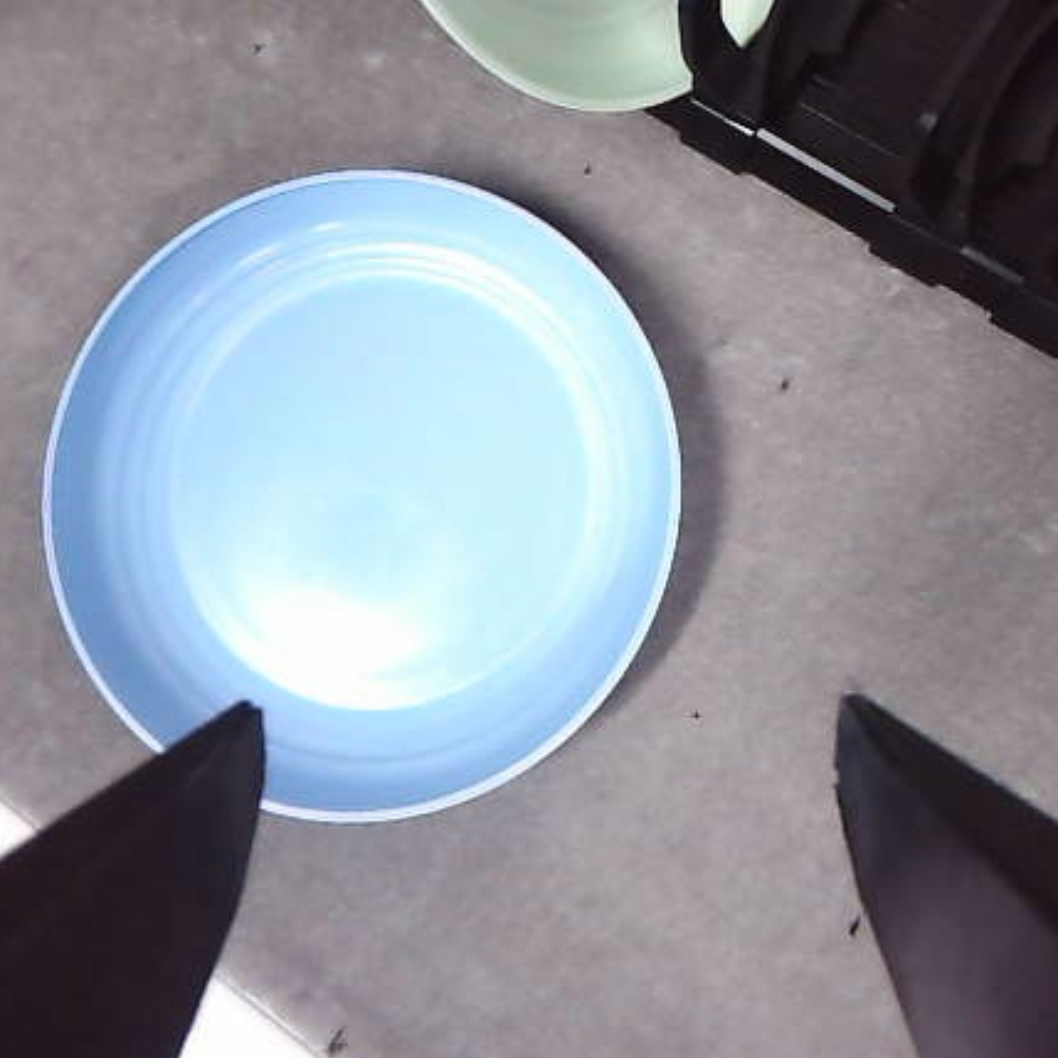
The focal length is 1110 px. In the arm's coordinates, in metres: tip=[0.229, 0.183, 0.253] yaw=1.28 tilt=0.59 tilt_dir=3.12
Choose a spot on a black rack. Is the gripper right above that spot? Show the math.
Black rack: pixel (1017, 127)
Spot straight below the gripper: (669, 705)
Offset right in the image: about 0.106 m
Offset up in the image: about 0.172 m
Image right, in the arm's axes = (cos(yaw), sin(yaw)) = (cos(1.28), sin(1.28)) = (0.287, 0.958)
Image up, in the arm's axes = (-sin(yaw), cos(yaw)) = (-0.958, 0.287)
Move = offset right * image right + offset up * image up = 0.106 * (0.287, 0.958) + 0.172 * (-0.958, 0.287) = (-0.134, 0.151) m
New position = tip + move = (0.229, 0.183) + (-0.134, 0.151) = (0.095, 0.334) m
Distance to move = sqrt((-0.134)^2 + 0.151^2) = 0.202 m
Lined up (within 0.02 m)? 0.202 >= 0.02, so no
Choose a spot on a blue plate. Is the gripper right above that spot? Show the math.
Blue plate: pixel (368, 489)
Spot straight below the gripper: (669, 705)
Offset right in the image: about -0.096 m
Offset up in the image: about 0.067 m
Image right, in the arm's axes = (cos(yaw), sin(yaw)) = (cos(1.28), sin(1.28)) = (0.287, 0.958)
Image up, in the arm's axes = (-sin(yaw), cos(yaw)) = (-0.958, 0.287)
Move = offset right * image right + offset up * image up = -0.096 * (0.287, 0.958) + 0.067 * (-0.958, 0.287) = (-0.092, -0.073) m
New position = tip + move = (0.229, 0.183) + (-0.092, -0.073) = (0.137, 0.110) m
Distance to move = sqrt((-0.092)^2 + (-0.073)^2) = 0.117 m
Lined up (within 0.02 m)? 0.117 >= 0.02, so no
